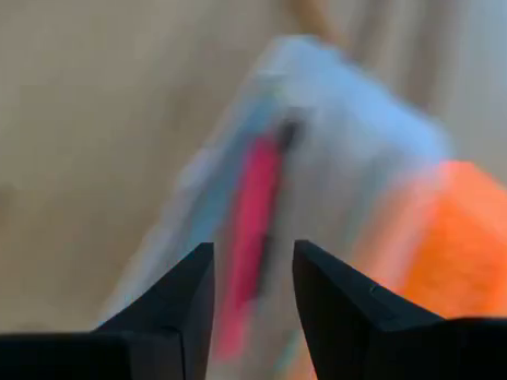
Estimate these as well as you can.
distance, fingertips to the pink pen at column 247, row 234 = 4.5 in
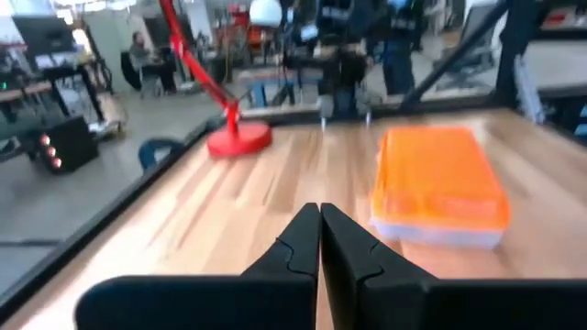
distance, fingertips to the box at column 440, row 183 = 10.2 in
